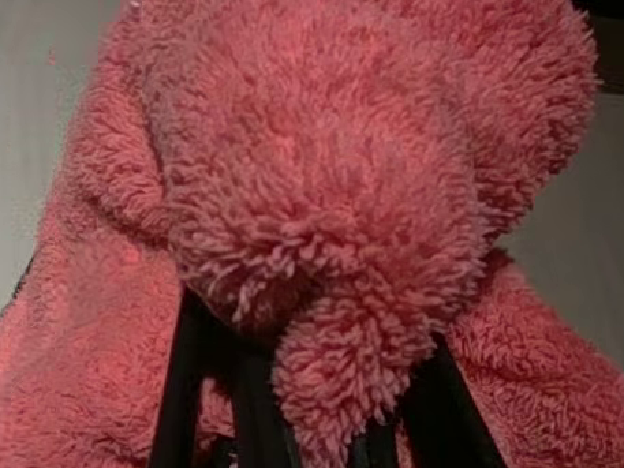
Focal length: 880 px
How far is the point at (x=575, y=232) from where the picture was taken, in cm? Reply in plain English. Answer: The distance between the lens and the point at (x=575, y=232) is 34 centimeters.
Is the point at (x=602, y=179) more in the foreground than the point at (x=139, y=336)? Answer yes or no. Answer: no
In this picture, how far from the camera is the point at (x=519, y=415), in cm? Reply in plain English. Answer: Measured from the camera, the point at (x=519, y=415) is 13 centimeters away.
